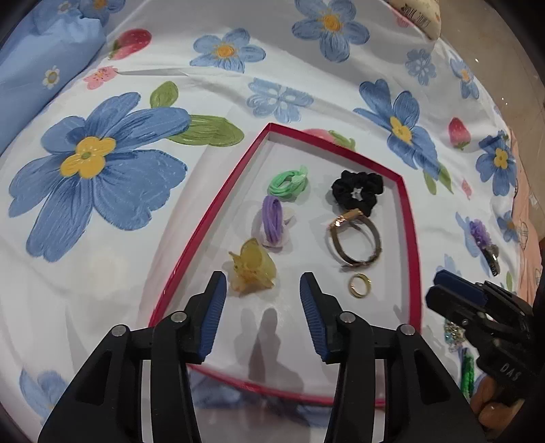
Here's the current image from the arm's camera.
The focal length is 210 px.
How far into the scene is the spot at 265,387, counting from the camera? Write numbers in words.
One hundred twenty millimetres.
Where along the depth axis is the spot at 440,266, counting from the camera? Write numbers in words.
Two hundred nineteen millimetres.
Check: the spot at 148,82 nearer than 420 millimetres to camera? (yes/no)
Yes.
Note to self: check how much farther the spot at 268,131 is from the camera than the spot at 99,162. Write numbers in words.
Eighty-seven millimetres.
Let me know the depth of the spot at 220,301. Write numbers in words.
One hundred one millimetres.
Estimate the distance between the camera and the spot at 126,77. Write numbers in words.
Two hundred fifty-eight millimetres.
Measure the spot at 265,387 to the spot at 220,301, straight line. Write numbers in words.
Eighty-six millimetres.
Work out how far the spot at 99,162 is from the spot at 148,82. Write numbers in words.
One hundred ninety-three millimetres.
